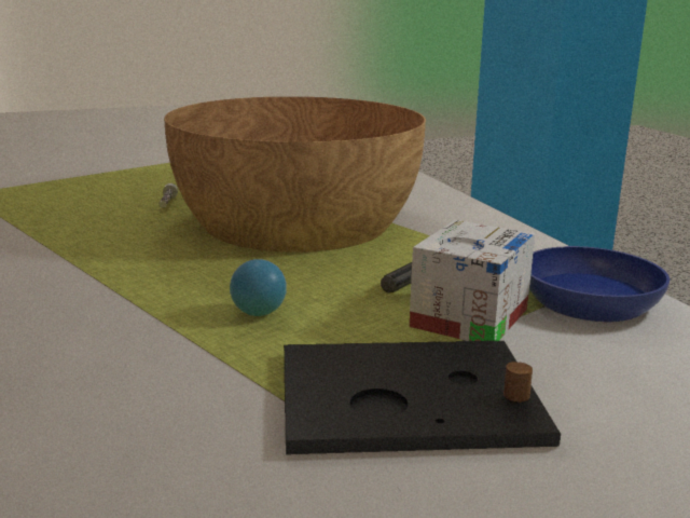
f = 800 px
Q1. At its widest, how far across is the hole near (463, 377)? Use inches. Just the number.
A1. 0.7

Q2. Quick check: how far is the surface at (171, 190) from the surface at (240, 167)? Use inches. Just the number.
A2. 8.6

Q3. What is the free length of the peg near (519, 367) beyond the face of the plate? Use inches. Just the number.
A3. 0.7

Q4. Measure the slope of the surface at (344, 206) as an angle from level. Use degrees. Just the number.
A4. 73

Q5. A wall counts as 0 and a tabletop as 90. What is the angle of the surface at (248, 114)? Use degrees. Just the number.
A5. 3

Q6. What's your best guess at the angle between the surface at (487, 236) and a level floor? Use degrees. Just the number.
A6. 0

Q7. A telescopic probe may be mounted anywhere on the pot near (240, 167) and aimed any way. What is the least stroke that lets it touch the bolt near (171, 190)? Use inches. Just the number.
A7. 1.3

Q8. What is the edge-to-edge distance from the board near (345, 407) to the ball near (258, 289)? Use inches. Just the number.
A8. 2.0

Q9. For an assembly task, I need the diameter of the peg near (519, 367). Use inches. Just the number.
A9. 0.6

